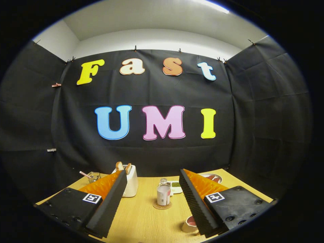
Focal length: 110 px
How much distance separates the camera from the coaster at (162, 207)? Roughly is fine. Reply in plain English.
36 cm, roughly.
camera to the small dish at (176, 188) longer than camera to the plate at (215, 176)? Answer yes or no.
no
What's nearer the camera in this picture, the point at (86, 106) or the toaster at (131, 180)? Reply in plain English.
Going with the toaster at (131, 180).
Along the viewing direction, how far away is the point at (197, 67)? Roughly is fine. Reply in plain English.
About 100 cm from the camera.
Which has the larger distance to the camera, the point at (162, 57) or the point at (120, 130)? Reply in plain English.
The point at (162, 57) sits farther back.
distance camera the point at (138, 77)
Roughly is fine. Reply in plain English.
It's 87 cm away.
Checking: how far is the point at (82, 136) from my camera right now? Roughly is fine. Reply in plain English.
It's about 74 cm away.
